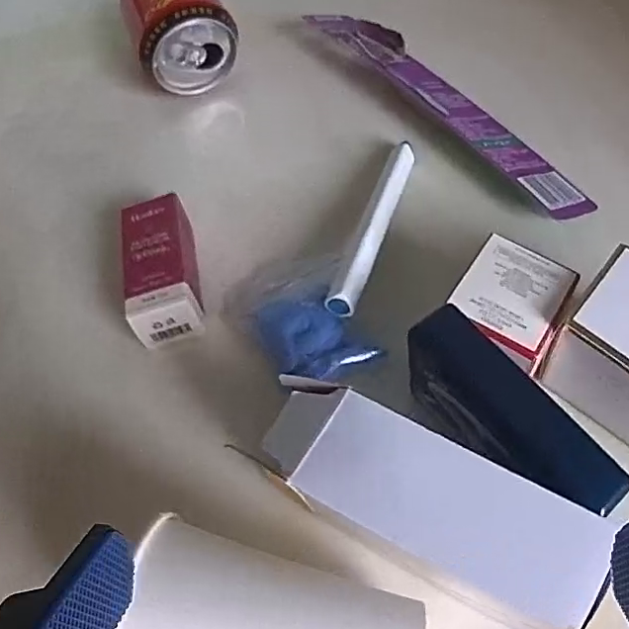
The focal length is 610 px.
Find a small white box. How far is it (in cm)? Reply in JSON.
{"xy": [514, 288], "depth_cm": 22.5}
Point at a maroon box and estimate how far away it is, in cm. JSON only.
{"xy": [158, 269], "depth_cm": 25.1}
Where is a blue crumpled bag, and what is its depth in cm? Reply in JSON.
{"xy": [306, 325], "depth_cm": 24.6}
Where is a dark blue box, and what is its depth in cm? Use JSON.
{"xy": [514, 427], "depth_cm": 19.5}
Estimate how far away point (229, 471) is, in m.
0.239
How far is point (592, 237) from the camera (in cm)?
28.6
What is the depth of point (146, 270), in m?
0.251
